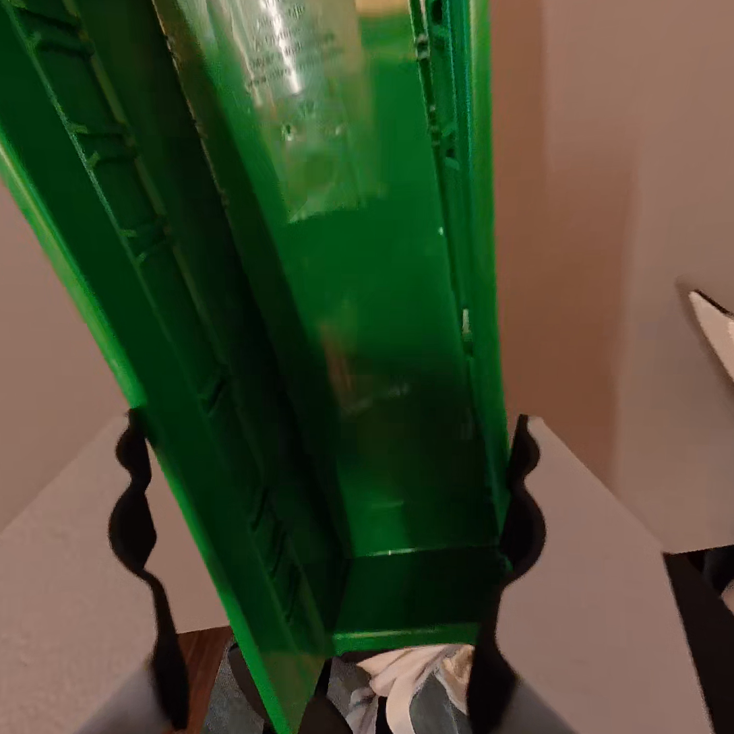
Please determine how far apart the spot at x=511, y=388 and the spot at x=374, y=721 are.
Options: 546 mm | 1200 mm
546 mm
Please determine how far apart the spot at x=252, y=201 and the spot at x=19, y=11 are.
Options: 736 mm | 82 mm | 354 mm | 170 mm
82 mm
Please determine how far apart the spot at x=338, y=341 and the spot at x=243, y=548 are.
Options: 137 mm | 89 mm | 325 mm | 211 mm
89 mm
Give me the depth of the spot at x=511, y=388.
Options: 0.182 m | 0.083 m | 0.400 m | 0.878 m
0.400 m
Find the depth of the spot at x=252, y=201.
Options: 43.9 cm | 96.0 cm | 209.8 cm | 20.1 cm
20.1 cm
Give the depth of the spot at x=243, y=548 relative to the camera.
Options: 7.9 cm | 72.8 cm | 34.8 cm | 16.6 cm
16.6 cm
